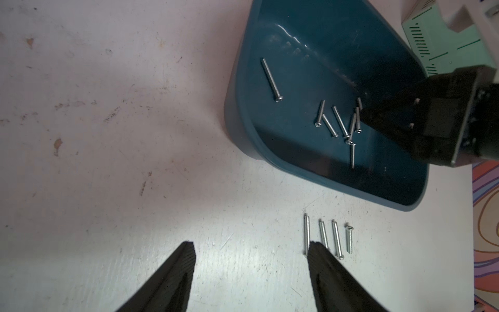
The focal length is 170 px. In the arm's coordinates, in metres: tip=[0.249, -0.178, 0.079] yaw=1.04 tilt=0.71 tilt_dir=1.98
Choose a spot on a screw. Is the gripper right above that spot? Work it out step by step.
Screw: at (278, 95)
Spot straight below the gripper: (215, 220)
Error right in the picture ~ 0.063 m
Error up in the picture ~ 0.114 m
Picture right, in the arm's axes = (cos(yaw), sin(yaw)) = (cos(1.04), sin(1.04)) = (0.506, 0.862)
Picture up, in the arm's axes = (-sin(yaw), cos(yaw)) = (-0.862, 0.506)
Move = error right * picture right + error up * picture up = 0.063 * (0.506, 0.862) + 0.114 * (-0.862, 0.506) = (-0.066, 0.112) m
Goal = tip + move = (0.249, -0.178) + (-0.066, 0.112) = (0.183, -0.066) m
Distance to move = sqrt((-0.066)**2 + 0.112**2) = 0.130 m
Lined up (within 0.02 m)? 0.130 >= 0.02, so no
